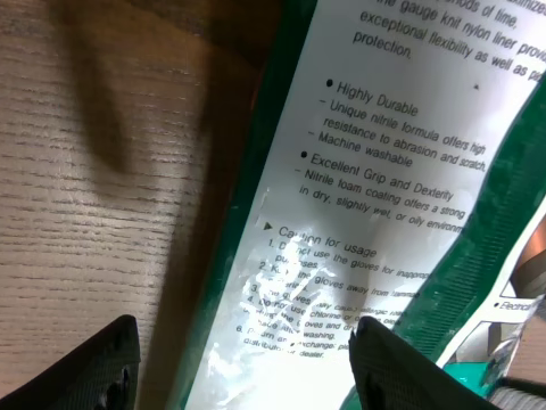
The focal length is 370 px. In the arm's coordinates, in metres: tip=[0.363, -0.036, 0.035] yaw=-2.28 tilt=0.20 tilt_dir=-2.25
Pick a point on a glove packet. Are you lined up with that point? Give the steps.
Glove packet: pixel (269, 301)
Spot straight below the gripper: (228, 294)
Error right in the image ≈ 0.012 m
Error up in the image ≈ -0.002 m
Image right, in the arm's axes = (cos(yaw), sin(yaw)) = (cos(-2.28), sin(-2.28)) = (-0.651, -0.759)
Image up, in the arm's axes = (-sin(yaw), cos(yaw)) = (0.759, -0.651)
Move = error right × image right + error up × image up = 0.012 × (-0.651, -0.759) + (-0.002) × (0.759, -0.651) = (-0.009, -0.008) m
Target = tip + move = (0.363, -0.036) + (-0.009, -0.008) = (0.354, -0.044) m
Length of the move = √((-0.009)² + (-0.008)²) = 0.012 m
Lined up (within 0.02 m)? 0.012 < 0.02, so yes
